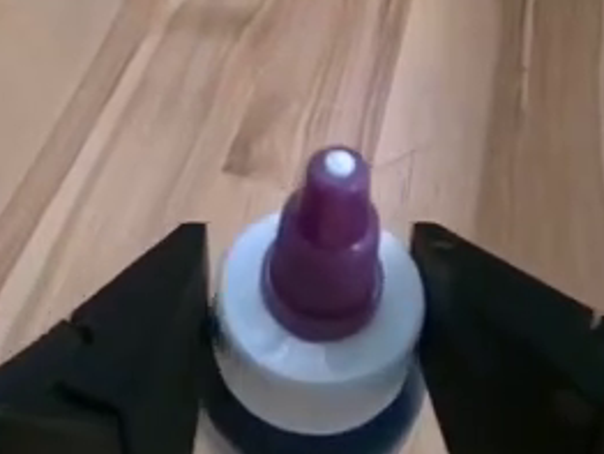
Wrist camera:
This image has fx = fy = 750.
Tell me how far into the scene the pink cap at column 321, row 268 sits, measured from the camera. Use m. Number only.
0.084
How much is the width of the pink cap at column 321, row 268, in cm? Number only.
1.2
